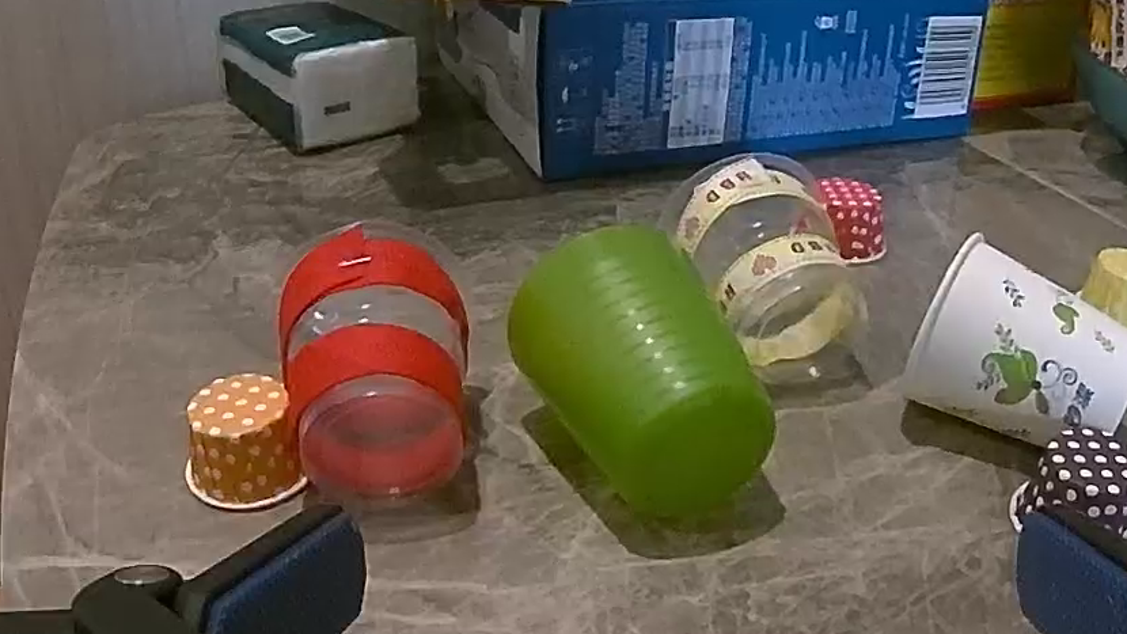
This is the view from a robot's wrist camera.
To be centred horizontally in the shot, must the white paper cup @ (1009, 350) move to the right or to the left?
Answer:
Left
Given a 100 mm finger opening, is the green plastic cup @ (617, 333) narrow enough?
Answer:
Yes
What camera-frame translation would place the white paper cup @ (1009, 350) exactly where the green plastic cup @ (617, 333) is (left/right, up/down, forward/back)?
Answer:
Left: 135 mm / up: 8 mm / back: 27 mm
